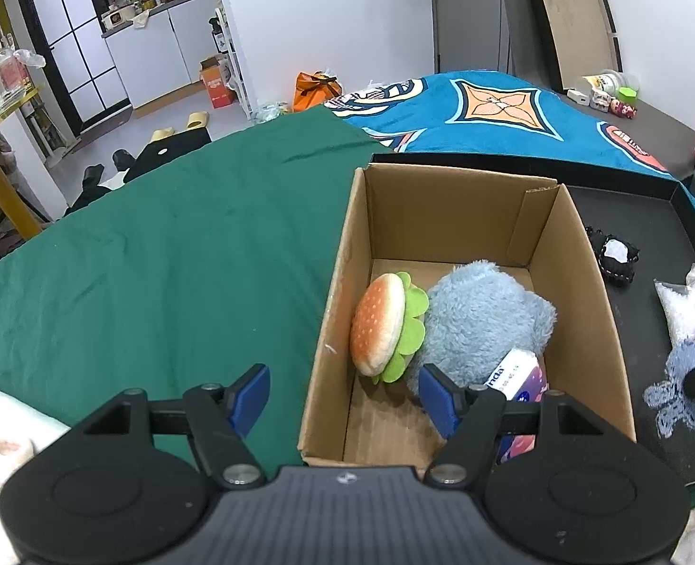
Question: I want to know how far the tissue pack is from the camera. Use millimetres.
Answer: It's about 157 millimetres away.

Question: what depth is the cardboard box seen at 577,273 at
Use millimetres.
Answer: Roughly 183 millimetres.

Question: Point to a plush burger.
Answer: 382,330

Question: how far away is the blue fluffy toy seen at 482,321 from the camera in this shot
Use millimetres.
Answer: That's 174 millimetres.

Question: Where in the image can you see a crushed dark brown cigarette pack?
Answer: No crushed dark brown cigarette pack in view, so I can't say.

